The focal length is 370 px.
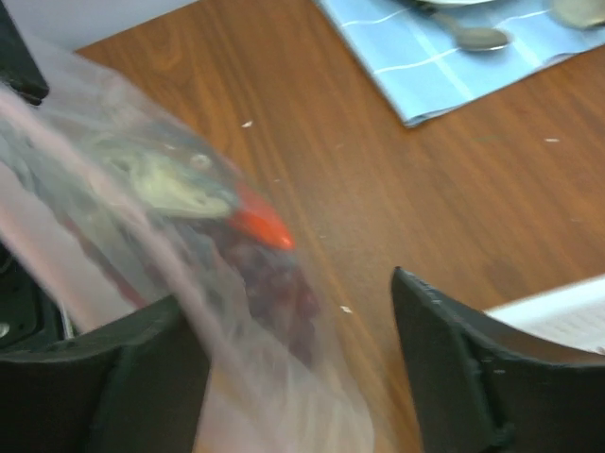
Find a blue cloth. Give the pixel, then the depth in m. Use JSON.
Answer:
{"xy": [454, 57], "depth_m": 0.419}

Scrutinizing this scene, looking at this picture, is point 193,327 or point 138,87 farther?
point 138,87

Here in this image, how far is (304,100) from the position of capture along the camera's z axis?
0.42 m

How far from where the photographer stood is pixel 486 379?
7.2cm

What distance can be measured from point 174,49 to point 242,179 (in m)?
0.22

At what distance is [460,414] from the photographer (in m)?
0.08

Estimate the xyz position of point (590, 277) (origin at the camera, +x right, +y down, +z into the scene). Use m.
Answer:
(0.250, 0.041, 0.328)

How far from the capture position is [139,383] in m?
0.08

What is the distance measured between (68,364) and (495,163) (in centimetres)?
40.0

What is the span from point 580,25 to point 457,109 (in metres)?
0.17

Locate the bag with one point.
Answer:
(142,189)

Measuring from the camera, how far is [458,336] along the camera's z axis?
0.277 ft

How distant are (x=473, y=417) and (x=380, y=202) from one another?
305 mm

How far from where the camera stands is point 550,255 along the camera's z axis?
338mm

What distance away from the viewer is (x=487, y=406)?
0.07 metres

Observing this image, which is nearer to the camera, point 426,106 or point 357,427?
point 357,427

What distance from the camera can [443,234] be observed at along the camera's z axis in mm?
355

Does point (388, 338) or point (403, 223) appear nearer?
point (388, 338)

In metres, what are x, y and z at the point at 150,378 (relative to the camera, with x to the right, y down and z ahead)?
(-0.036, 0.033, 0.084)
